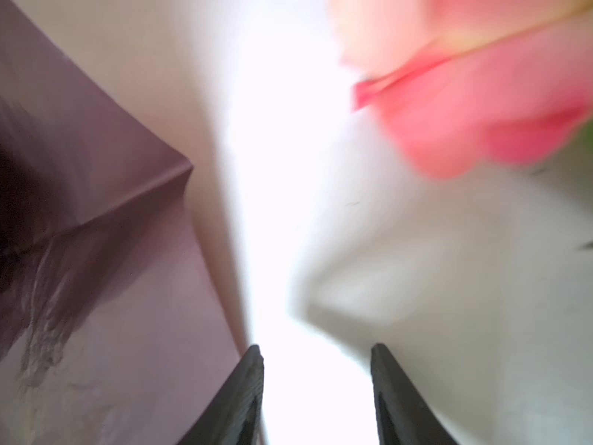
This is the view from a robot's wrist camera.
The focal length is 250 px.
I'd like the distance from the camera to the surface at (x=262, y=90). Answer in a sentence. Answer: The camera is separated from the surface at (x=262, y=90) by 11.4 cm.
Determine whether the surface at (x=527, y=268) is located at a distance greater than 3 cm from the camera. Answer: yes
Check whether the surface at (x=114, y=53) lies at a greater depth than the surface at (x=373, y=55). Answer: yes
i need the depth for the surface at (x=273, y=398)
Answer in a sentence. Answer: Looking through the camera, the surface at (x=273, y=398) is about 12.2 cm away.
